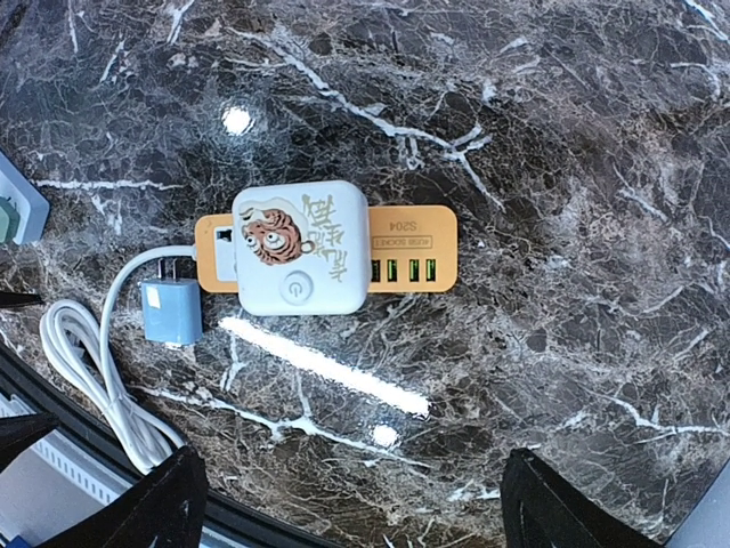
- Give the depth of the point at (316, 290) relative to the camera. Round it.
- About 16 centimeters from the camera.
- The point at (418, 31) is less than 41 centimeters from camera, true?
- Yes.
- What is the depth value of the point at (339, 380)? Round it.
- Depth: 27 centimeters.
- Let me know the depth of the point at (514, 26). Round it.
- Approximately 21 centimeters.
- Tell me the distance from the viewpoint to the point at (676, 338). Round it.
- Maybe 23 centimeters.
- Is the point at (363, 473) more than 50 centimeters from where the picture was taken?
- No.
